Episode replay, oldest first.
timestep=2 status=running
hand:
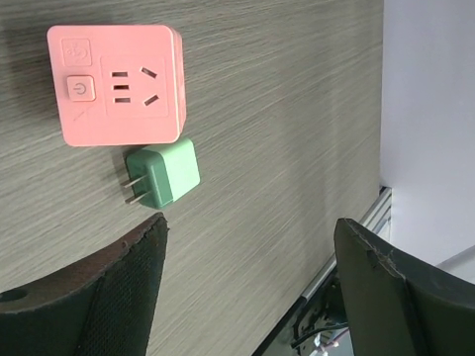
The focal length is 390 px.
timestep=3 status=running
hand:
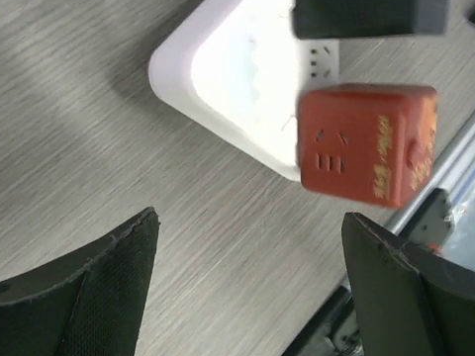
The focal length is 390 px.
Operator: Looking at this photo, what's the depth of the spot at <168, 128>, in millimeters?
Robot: ~209 millimetres
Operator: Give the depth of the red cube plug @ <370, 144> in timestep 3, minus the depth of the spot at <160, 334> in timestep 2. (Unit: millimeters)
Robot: -162 millimetres
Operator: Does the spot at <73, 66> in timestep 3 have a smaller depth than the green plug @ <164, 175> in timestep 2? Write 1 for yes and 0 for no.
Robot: 1
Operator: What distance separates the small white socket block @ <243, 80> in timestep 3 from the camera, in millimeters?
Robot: ~175 millimetres
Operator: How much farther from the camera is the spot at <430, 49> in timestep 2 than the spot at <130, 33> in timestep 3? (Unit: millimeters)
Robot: 445 millimetres
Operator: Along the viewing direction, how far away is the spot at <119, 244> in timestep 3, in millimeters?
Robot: ~111 millimetres
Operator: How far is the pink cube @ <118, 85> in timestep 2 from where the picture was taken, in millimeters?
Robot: ~194 millimetres
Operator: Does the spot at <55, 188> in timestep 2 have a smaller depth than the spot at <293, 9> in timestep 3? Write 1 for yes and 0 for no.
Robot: 0
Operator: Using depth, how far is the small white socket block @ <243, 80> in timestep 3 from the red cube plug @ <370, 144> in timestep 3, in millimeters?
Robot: ~67 millimetres
